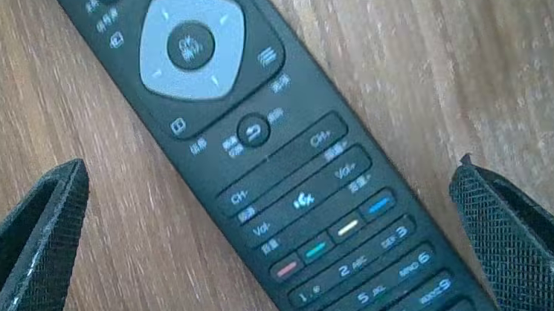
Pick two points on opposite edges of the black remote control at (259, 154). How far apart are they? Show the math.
Actual size ≈ 5.0 cm
Edge pixels: (198, 199), (340, 96)
Size in the image = √((340 - 198)² + (199 - 96)²) = 175 px
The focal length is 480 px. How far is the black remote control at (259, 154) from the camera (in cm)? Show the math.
Distance from the camera = focal length · actual size / size in the image = 480 · 5.0 / 175 = 13.7 cm
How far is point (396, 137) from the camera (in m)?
0.147
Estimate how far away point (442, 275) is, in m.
0.132
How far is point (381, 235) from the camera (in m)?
0.133
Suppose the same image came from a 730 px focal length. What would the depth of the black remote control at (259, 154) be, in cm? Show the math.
Distance from the camera = focal length · actual size / size in the image = 730 · 5.0 / 175 = 20.9 cm
